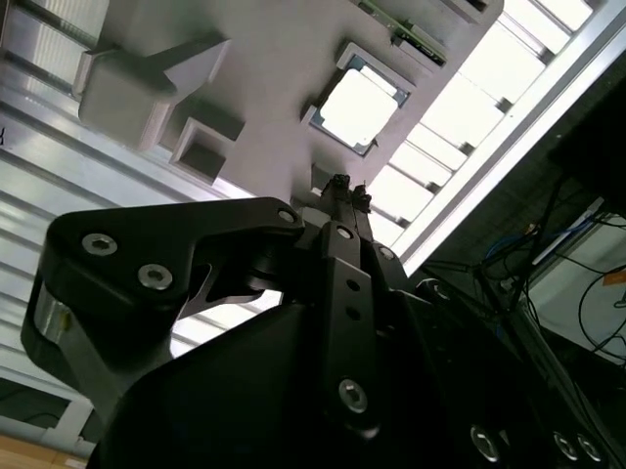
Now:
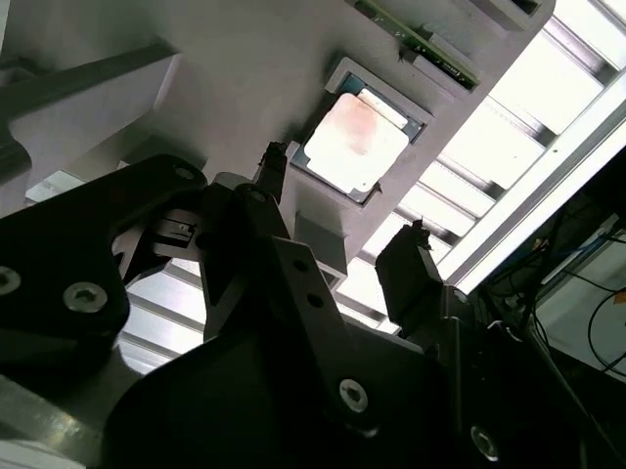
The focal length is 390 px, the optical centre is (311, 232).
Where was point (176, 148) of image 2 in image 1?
[222, 111]
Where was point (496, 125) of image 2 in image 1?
[465, 95]
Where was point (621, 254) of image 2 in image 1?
[610, 237]
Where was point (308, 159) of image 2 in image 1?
[323, 119]
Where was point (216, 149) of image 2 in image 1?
[253, 112]
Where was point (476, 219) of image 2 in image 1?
[453, 172]
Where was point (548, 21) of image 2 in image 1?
[499, 16]
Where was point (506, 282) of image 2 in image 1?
[500, 265]
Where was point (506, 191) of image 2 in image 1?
[475, 148]
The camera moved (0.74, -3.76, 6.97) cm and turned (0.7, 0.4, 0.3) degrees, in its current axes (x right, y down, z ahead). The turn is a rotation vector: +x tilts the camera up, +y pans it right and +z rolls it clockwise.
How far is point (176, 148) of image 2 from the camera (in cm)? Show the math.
In image 1: (222, 111)
Lens distortion: small
With the camera's turn undone = (222, 111) rotated by (-0.7, -0.4, -0.3) degrees = (219, 116)
Shift in x = 219 - 176 = 43 px
Pixels from centre = 219 - 311 = -92 px
Depth = (focal length * move right - pixels from centre * move ahead) / shift = (390 * 0.74 - (-92) * 6.97) / 43 = (288.6 - (-641.24)) / 43 = 929.84 / 43 = 21.6 cm
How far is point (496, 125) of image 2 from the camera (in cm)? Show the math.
In image 1: (465, 95)
Lens distortion: small
With the camera's turn undone = (465, 95) rotated by (-0.7, -0.4, -0.3) degrees = (461, 100)
Shift in x = 461 - 496 = -35 px
Pixels from centre = 461 - 311 = 150 px
Depth = (focal length * move right - pixels from centre * move ahead) / shift = (390 * 0.74 - 150 * 6.97) / (-35) = (288.6 - 1045.5) / (-35) = -756.9 / (-35) = 21.6 cm
